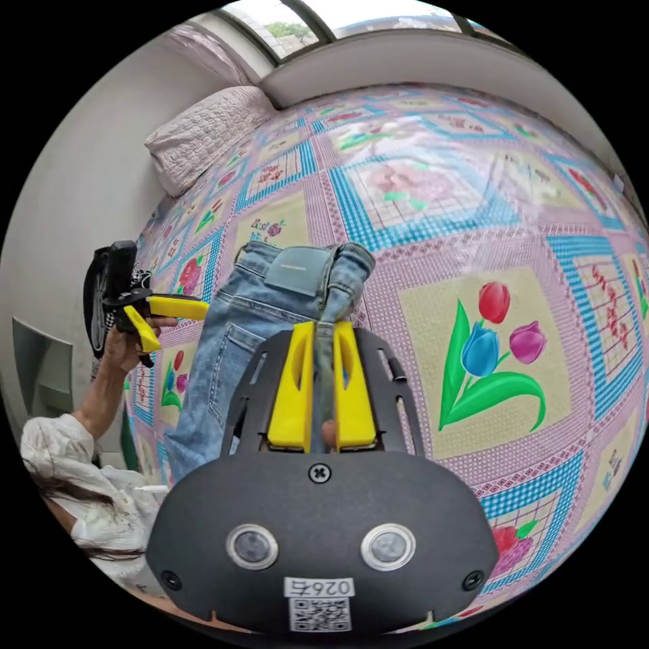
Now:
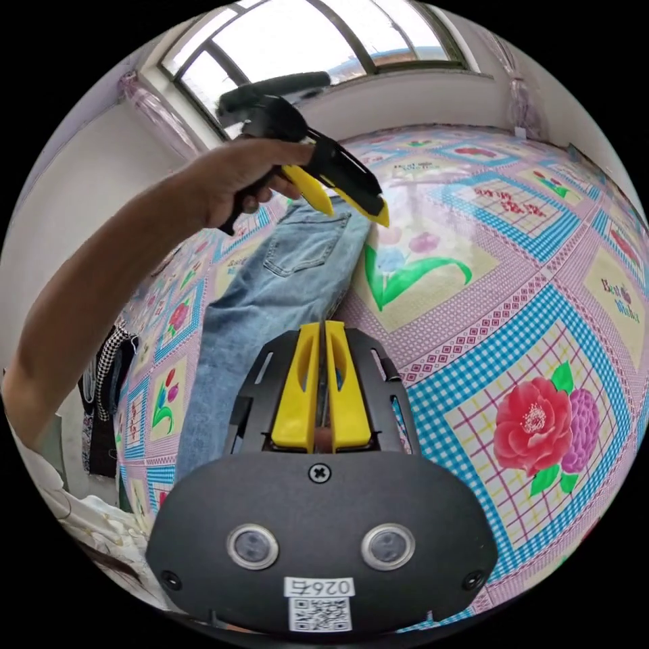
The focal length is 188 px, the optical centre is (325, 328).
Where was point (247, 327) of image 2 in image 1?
hidden
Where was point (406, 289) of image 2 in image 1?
[478, 412]
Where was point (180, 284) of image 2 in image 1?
[196, 225]
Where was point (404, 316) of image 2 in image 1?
[458, 447]
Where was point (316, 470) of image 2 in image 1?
on the gripper
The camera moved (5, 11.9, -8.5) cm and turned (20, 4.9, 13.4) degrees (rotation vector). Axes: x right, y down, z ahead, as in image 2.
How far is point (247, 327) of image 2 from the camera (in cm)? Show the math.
Match in image 1: hidden, so can't triangulate
Depth ≈ 24.6 cm
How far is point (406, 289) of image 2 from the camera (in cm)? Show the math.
Match in image 1: (478, 412)
Lens distortion: too large to triangulate
Depth ≈ 18.7 cm
